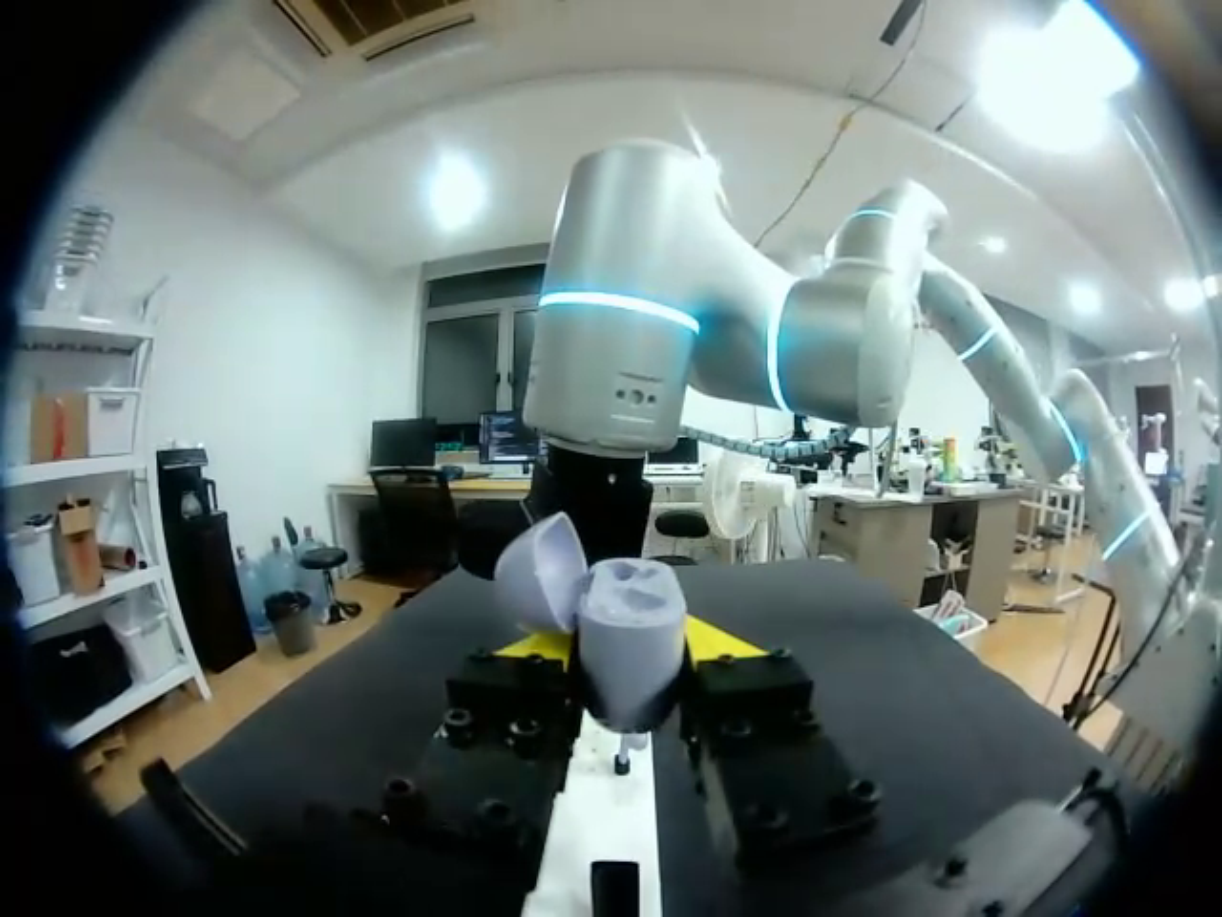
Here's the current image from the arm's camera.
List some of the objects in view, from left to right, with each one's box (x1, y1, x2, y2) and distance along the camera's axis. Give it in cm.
blue water bottle: [294, 525, 328, 625]; 163.0 cm
black round stool: [300, 546, 363, 625]; 166.4 cm
computer monitor: [369, 418, 437, 468]; 251.6 cm
black office chair: [370, 468, 458, 579]; 171.9 cm
computer monitor: [479, 411, 540, 464]; 247.8 cm
computer monitor: [647, 437, 699, 466]; 258.7 cm
black round stool: [651, 510, 710, 565]; 202.3 cm
white fan: [701, 449, 796, 541]; 119.7 cm

